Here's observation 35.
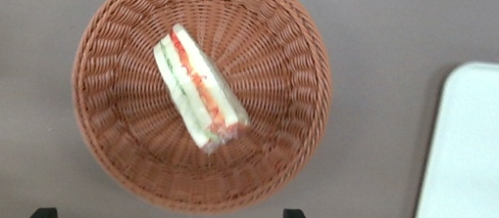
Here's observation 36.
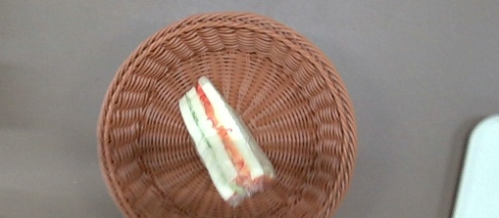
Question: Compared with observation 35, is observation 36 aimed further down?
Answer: no

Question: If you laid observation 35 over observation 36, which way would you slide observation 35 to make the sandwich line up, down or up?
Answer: down

